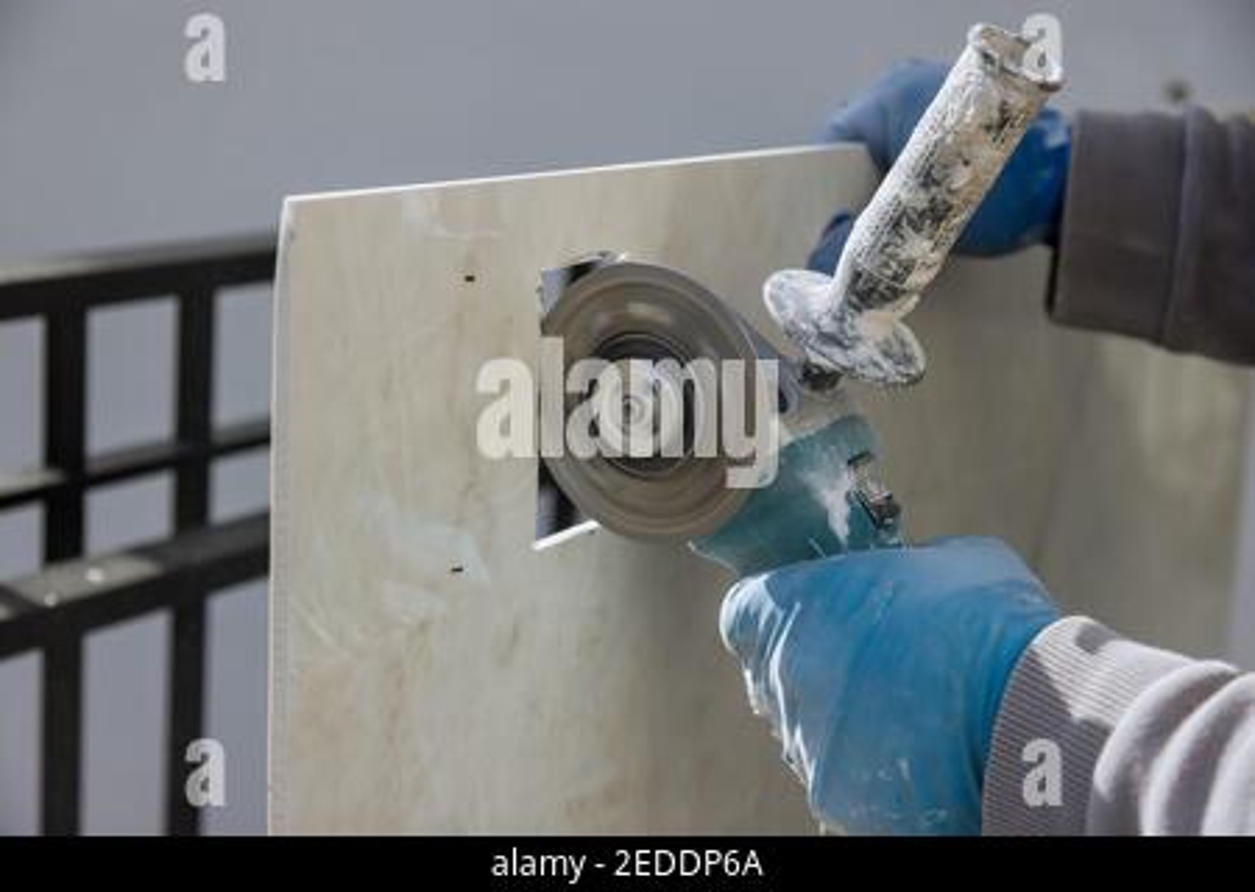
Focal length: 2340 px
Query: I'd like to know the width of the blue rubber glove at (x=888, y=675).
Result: Around 0.126 metres, I'd say.
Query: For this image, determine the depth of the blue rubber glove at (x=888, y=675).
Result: About 0.986 metres.
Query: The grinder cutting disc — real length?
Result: It's about 0.118 metres long.
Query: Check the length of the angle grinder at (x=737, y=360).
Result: I'd put the angle grinder at (x=737, y=360) at 0.270 metres.
